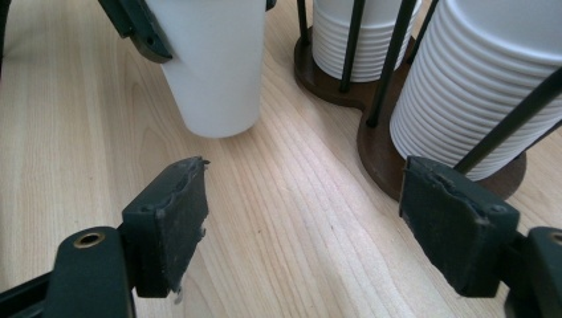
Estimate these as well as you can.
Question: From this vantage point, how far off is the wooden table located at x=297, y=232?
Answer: 184 mm

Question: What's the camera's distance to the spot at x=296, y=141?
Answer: 220 mm

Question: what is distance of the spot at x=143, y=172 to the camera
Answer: 216 mm

